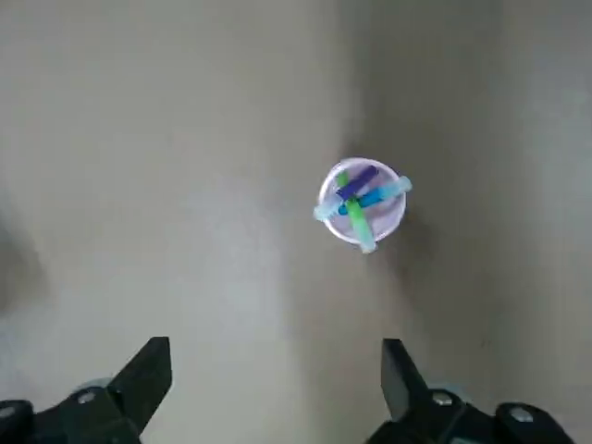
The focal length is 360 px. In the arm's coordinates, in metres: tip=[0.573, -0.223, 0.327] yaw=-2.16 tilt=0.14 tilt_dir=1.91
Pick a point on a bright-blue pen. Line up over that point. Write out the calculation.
Bright-blue pen: at (381, 196)
Spot straight below the gripper: (315, 207)
Offset right in the picture: about 0.073 m
Offset up in the picture: about 0.029 m
Picture right, in the arm's axes = (cos(yaw), sin(yaw)) = (cos(-2.16), sin(-2.16)) = (-0.556, -0.831)
Picture up, in the arm's axes = (-sin(yaw), cos(yaw)) = (0.831, -0.556)
Move = offset right * picture right + offset up * picture up = 0.073 * (-0.556, -0.831) + 0.029 * (0.831, -0.556) = (-0.016, -0.077) m
Goal = tip + move = (0.573, -0.223) + (-0.016, -0.077) = (0.557, -0.300) m
Length of the move = sqrt((-0.016)^2 + (-0.077)^2) = 0.079 m
Lined up before the move (within 0.02 m)? 0.079 >= 0.02, so no
